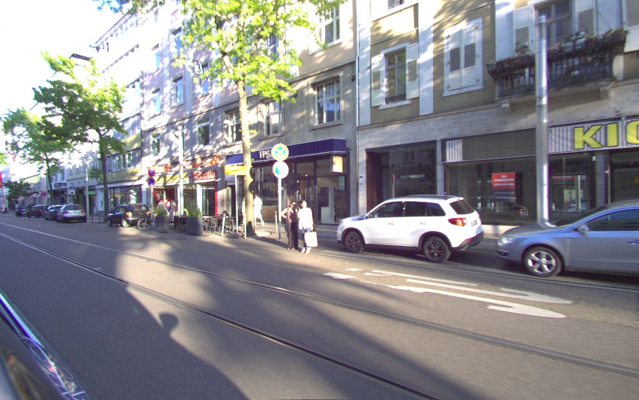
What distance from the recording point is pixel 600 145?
31.3 ft

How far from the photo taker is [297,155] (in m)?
16.4

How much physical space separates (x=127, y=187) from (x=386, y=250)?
102 feet

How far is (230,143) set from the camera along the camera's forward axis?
2240 cm

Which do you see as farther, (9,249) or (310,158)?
(310,158)

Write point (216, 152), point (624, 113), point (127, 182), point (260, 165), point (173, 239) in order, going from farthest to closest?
point (127, 182) > point (216, 152) > point (260, 165) > point (173, 239) > point (624, 113)

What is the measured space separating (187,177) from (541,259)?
23.6 metres

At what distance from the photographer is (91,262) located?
8692 mm

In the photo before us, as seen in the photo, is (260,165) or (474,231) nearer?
(474,231)

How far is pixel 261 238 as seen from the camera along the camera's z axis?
13591 mm

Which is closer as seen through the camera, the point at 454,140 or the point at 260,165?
the point at 454,140

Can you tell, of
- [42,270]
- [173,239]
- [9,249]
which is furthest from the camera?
[173,239]

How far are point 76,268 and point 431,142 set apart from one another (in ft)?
39.2

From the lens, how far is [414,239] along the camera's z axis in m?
8.55

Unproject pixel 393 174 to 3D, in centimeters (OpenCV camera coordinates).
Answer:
(393, -116, 1662)

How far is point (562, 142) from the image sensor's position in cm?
1012

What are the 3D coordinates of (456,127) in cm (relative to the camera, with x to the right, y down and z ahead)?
(526, -255, 1228)

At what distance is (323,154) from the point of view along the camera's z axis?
1563cm

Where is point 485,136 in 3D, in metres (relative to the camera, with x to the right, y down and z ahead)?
(5.94, -2.11, 11.55)

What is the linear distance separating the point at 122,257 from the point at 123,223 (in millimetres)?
13391

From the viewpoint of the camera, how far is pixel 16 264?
8404 mm

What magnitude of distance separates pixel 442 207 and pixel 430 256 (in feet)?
4.17

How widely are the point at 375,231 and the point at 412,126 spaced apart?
5977mm
